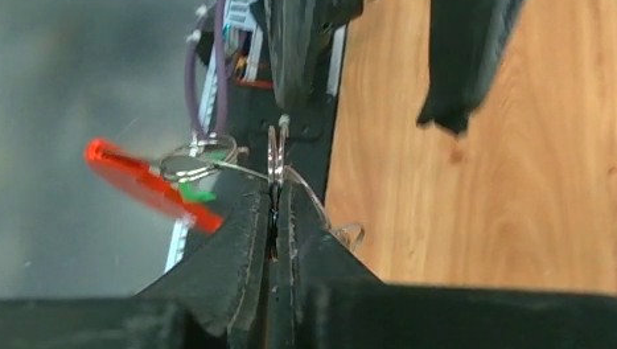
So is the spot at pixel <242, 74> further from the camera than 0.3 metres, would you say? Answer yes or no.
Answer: yes
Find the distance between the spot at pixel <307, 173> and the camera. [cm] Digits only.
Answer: 53
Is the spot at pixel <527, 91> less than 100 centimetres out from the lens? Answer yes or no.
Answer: yes
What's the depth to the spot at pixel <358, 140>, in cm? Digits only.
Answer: 54
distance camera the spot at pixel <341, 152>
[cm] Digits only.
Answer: 54
